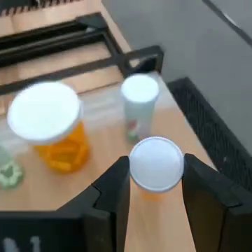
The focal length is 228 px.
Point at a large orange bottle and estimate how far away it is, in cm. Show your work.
Pixel: (47, 133)
Edges: (34, 146), (79, 100)
Span in the image = sqrt((79 - 34)^2 + (146 - 100)^2) = 64 px
True span ≈ 3.8 cm
Depth = focal length * true span / span in the image = 228 * 3.8 / 64 = 13.5 cm
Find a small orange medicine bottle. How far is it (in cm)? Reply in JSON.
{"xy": [154, 167], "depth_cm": 10.2}
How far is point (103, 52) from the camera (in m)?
0.476
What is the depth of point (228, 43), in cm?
167.5
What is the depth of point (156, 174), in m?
0.100
